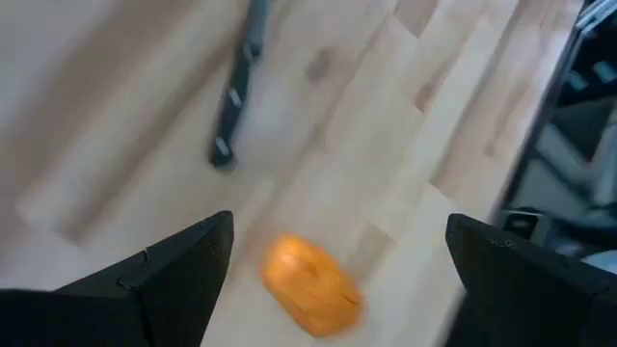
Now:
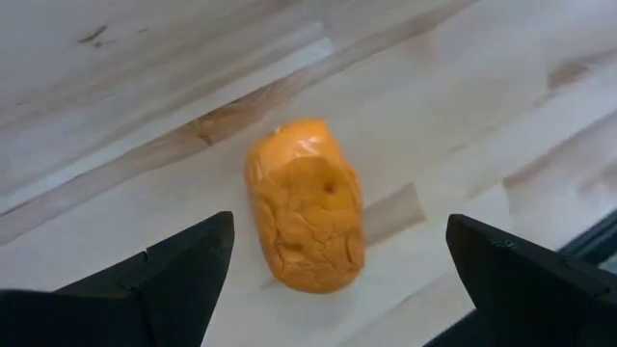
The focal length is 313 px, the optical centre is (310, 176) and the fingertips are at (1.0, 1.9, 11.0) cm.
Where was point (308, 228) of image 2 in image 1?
[315, 299]
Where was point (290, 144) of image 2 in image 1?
[279, 261]
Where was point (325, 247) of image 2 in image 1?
[330, 303]
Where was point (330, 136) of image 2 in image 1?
[298, 241]
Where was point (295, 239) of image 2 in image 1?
[311, 309]
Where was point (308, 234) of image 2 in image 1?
[316, 303]
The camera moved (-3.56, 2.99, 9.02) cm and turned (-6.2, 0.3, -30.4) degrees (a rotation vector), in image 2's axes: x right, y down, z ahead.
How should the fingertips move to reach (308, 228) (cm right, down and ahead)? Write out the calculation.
Match in image 1: (315, 299)
Lens distortion: small
Without the rotation = (315, 299) rotated by (6.2, -0.3, 30.4) degrees = (261, 249)
Disparity in x = 261 - 308 = -47 px
Pixels from centre = 261 - 310 = -49 px
Depth = (focal length * move right - pixels from centre * move ahead) / disparity = (313 * (-3.56) - (-49) * 9.02) / (-47) = (-1114.28 - (-441.98)) / (-47) = -672.3 / (-47) = 14.3 cm
Right of the camera = (x - centre x) * depth / focal length = (308 - 310) * 14.3 / 313 = -0.1 cm
Down from the camera = (y - centre y) * depth / focal length = (228 - 176) * 14.3 / 313 = 2.4 cm
From the fingertips = (right, down, depth) - fingertips = (-0.1, 2.4, 14.3) - (1.0, 1.9, 11.0) = (-1.1, 0.5, 3.3) cm
Is that point where the fingertips would close? no
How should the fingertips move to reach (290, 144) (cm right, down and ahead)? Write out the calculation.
Match in image 1: (279, 261)
Lens distortion: small
Without the rotation = (279, 261) rotated by (6.2, -0.3, 30.4) degrees = (249, 200)
Disparity in y = 200 - 144 = 56 px
Pixels from centre = 200 - 176 = 24 px
Depth = (focal length * move down - pixels from centre * move ahead) / disparity = (313 * 2.99 - 24 * 9.02) / 56 = (935.87 - 216.48) / 56 = 719.39 / 56 = 12.8 cm
Right of the camera = (x - centre x) * depth / focal length = (290 - 310) * 12.8 / 313 = -0.8 cm
Down from the camera = (y - centre y) * depth / focal length = (144 - 176) * 12.8 / 313 = -1.3 cm
From the fingertips = (right, down, depth) - fingertips = (-0.8, -1.3, 12.8) - (1.0, 1.9, 11.0) = (-1.8, -3.2, 1.8) cm
Is that point where the fingertips would close? no
